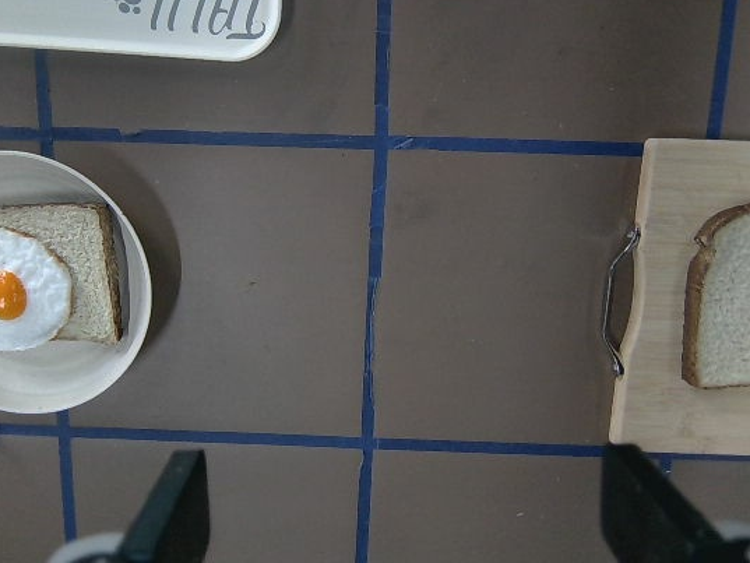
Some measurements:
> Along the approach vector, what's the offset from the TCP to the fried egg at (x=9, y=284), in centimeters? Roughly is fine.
30 cm.
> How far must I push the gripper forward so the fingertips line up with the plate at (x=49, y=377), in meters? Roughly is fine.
0.33 m.
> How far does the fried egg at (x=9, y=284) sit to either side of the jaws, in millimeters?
Left: 258 mm.
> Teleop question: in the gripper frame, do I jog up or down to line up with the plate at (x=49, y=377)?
Down.
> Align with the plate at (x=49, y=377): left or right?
Left.
